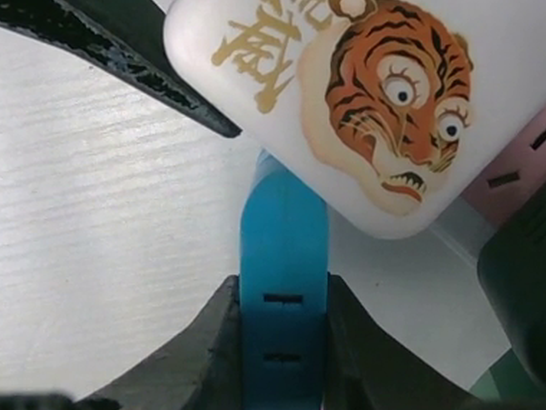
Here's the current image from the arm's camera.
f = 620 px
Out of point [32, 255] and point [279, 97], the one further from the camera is point [32, 255].
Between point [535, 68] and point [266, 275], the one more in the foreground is point [535, 68].
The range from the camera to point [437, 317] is 191 millimetres.
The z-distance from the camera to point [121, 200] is 197 millimetres.
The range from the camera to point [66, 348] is 211 millimetres.
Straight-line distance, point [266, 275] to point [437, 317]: 92 millimetres.
